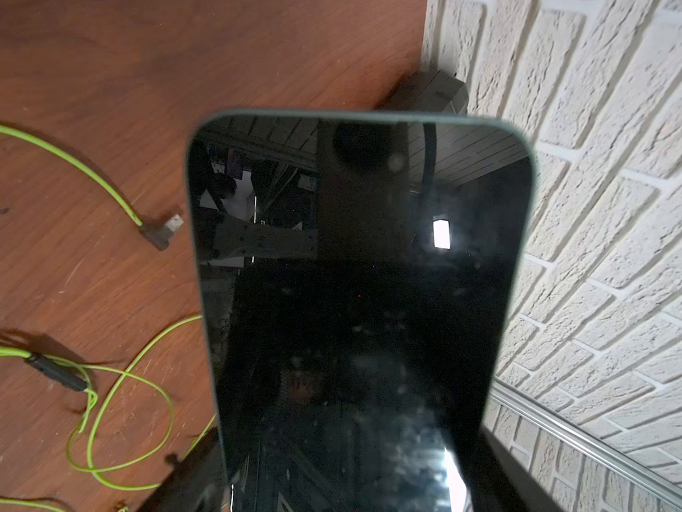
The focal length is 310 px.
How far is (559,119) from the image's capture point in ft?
1.154

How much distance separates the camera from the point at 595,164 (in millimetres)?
358

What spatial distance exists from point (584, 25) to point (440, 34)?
0.144 metres

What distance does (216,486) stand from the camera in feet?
0.230

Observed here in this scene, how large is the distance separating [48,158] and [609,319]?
656 mm

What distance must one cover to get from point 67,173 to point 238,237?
0.132 meters

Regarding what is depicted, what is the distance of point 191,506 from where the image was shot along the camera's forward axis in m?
0.061

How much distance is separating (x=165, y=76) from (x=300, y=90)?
0.105 meters

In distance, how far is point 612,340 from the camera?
49.5 cm

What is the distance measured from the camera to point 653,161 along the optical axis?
0.323 meters

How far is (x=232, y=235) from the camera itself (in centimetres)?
6.1

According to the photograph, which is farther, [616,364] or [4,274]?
[616,364]

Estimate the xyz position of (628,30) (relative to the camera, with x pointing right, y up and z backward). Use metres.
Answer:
(0.262, 0.193, -0.276)

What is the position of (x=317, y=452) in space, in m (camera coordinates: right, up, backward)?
(-0.005, -0.044, -0.074)

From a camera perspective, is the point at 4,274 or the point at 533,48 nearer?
the point at 4,274

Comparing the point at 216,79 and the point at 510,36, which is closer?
the point at 216,79

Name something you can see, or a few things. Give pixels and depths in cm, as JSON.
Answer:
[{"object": "loose plug", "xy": [161, 235], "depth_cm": 18.5}]

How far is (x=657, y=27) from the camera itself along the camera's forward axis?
264 millimetres
